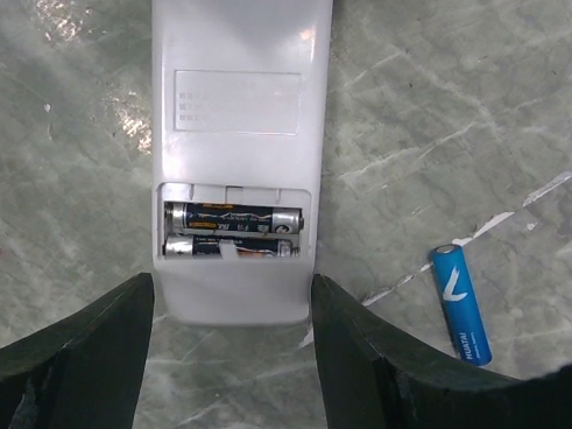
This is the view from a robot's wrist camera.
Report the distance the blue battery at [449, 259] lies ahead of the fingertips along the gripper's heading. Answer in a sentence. The remaining forward travel before the fingers are even with the blue battery is 0.8 cm.
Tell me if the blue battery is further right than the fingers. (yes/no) Yes
